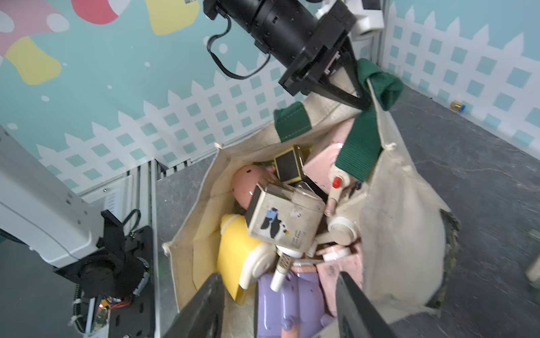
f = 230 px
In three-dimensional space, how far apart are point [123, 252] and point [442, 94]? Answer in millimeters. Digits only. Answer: 759
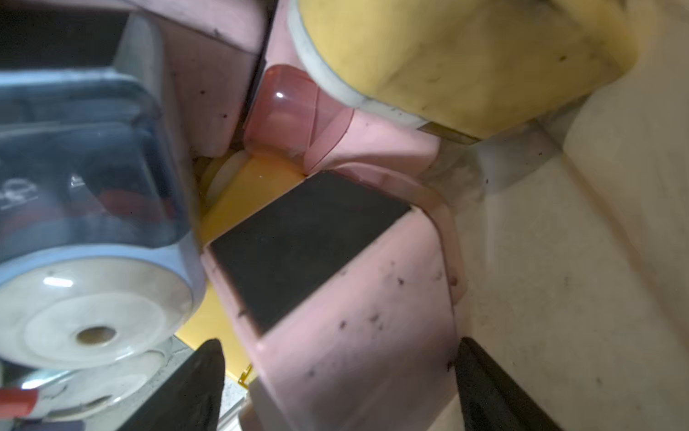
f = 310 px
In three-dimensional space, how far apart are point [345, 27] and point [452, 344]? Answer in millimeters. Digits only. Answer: 91
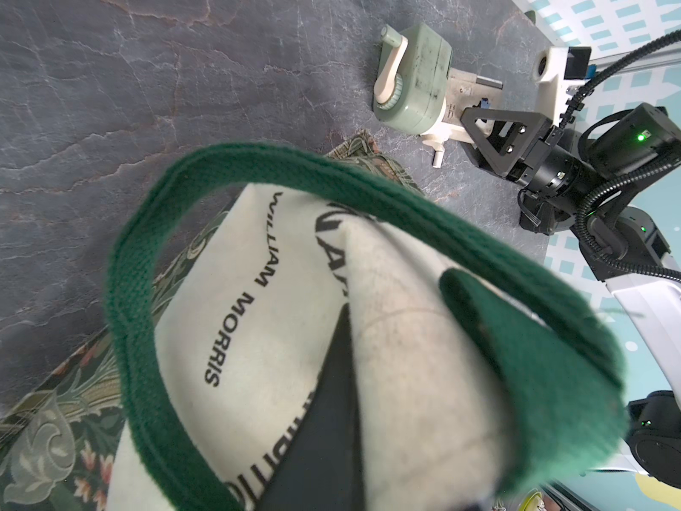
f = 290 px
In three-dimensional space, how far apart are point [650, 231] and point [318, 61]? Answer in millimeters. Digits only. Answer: 410
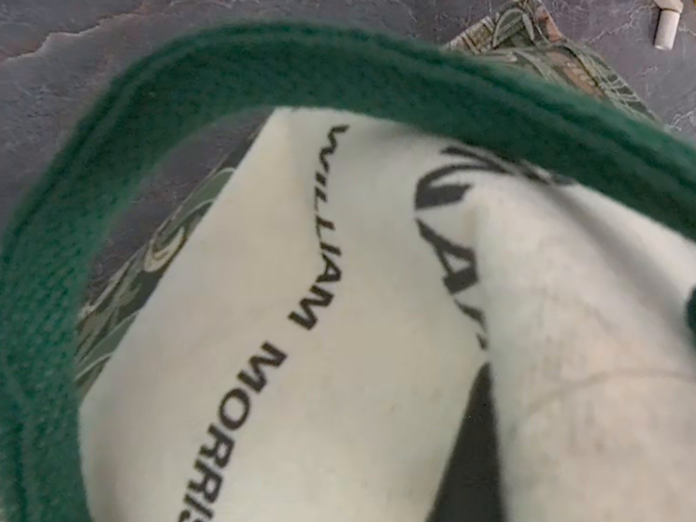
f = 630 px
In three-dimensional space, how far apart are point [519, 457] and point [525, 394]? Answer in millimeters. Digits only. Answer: 7
